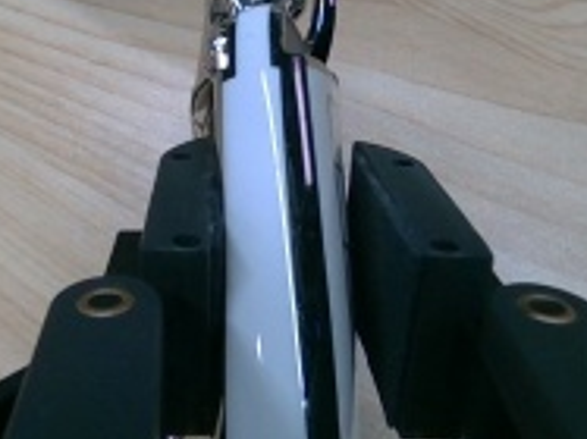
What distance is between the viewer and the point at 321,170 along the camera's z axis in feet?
0.30

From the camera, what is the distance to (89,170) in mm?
159

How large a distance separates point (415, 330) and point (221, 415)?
0.03 m

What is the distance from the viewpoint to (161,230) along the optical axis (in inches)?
3.14

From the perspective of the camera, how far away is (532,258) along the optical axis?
0.493 ft

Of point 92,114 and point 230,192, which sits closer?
point 230,192

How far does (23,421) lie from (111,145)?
0.377ft

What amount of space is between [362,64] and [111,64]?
6.4 cm

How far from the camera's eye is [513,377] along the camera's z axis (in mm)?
67

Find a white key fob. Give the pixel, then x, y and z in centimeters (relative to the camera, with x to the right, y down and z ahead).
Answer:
(277, 330), at (-0.2, 1.3, 8.1)

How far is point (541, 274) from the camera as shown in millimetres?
149

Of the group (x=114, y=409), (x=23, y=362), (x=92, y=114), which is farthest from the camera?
(x=92, y=114)

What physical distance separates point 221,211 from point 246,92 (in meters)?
0.02

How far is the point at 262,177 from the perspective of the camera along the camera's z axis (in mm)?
89

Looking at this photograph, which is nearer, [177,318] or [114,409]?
[114,409]

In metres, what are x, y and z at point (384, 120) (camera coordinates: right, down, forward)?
(0.021, -0.024, 0.165)

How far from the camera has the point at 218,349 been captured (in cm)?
8.1

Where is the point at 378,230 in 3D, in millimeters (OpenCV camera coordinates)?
(10, 1, 87)
